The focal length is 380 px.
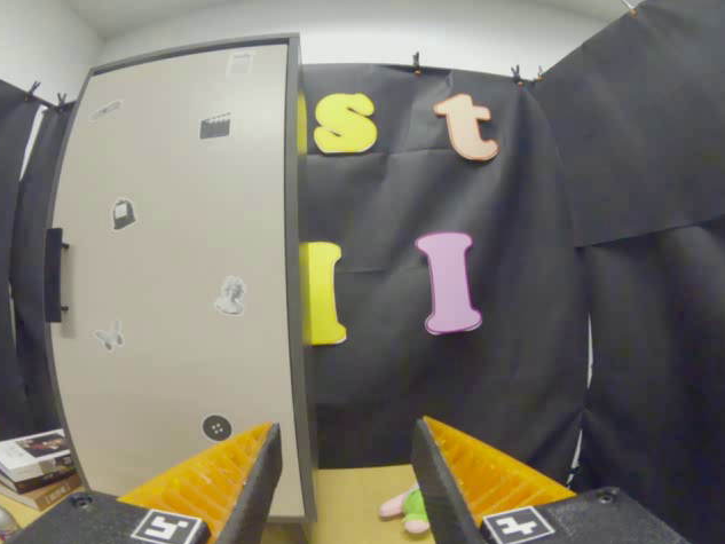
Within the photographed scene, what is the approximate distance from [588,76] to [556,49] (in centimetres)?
54.6

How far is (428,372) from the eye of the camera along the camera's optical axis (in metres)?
0.86

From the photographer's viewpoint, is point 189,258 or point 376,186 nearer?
point 189,258

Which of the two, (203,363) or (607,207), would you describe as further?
(607,207)

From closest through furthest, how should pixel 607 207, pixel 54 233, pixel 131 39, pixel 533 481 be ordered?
pixel 533 481
pixel 54 233
pixel 607 207
pixel 131 39

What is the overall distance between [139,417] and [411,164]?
2.746ft

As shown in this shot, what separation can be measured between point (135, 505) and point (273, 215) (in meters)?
0.34

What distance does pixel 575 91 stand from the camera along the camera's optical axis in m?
0.79

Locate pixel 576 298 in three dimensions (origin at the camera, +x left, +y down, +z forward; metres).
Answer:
(-0.598, 0.077, 0.895)

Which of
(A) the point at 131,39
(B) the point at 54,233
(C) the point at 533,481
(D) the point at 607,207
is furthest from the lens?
(A) the point at 131,39

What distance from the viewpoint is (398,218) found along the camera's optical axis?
872 mm

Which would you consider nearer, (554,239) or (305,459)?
(305,459)

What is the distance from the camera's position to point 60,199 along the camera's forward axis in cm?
34.5

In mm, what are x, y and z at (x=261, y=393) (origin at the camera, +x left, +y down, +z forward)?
(105, 145, 357)

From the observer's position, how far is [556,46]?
107.4cm

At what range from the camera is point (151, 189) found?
360mm

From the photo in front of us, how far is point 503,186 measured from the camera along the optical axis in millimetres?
889

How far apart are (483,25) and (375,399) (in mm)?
1581

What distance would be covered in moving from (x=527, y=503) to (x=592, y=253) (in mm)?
968

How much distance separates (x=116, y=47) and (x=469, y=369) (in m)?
1.98

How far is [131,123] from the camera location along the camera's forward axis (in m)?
0.36

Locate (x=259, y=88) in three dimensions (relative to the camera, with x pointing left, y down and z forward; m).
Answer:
(0.121, -0.255, 0.383)

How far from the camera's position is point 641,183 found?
2.236ft
